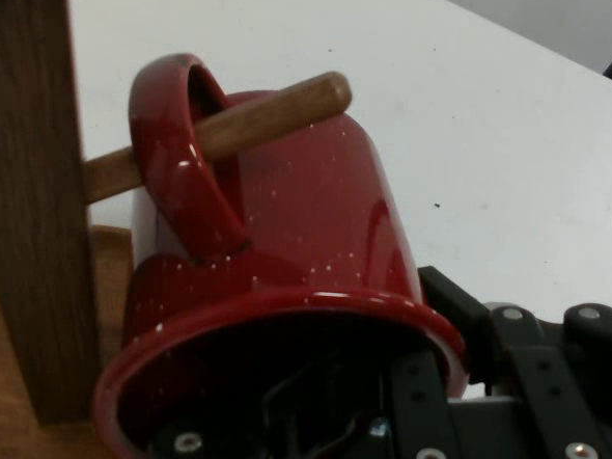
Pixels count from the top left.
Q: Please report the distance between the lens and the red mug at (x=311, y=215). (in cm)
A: 14.4 cm
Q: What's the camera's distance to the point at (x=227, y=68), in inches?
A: 14.9 in
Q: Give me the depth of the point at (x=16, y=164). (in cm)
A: 11.8 cm
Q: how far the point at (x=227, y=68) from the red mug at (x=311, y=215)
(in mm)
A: 256 mm
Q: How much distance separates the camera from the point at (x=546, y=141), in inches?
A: 16.0 in
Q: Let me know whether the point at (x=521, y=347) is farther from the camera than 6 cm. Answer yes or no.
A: Yes
